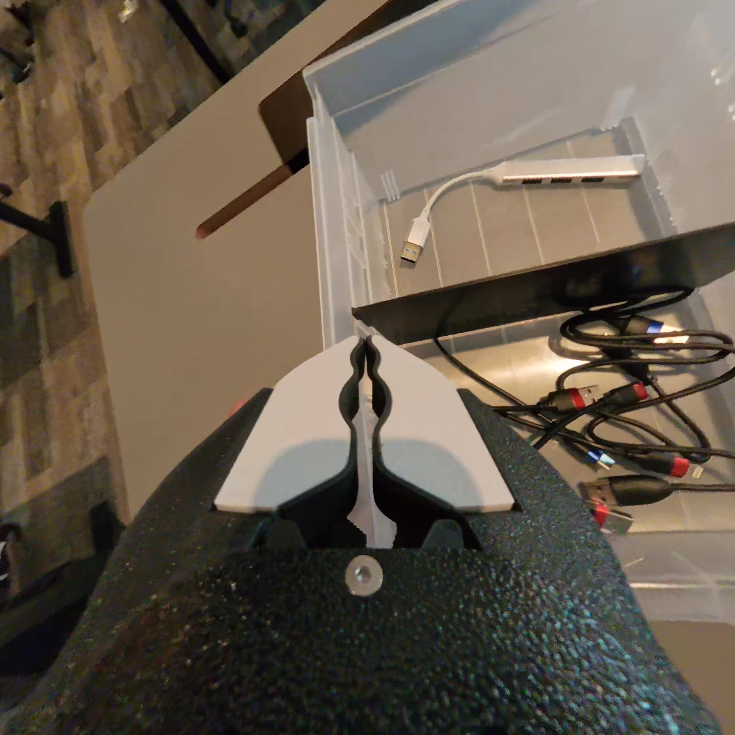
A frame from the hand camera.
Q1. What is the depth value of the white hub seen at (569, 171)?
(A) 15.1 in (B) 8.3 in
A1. (B) 8.3 in

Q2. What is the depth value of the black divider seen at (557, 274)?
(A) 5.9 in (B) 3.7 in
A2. (A) 5.9 in

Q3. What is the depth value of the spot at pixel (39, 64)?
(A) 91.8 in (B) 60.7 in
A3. (A) 91.8 in

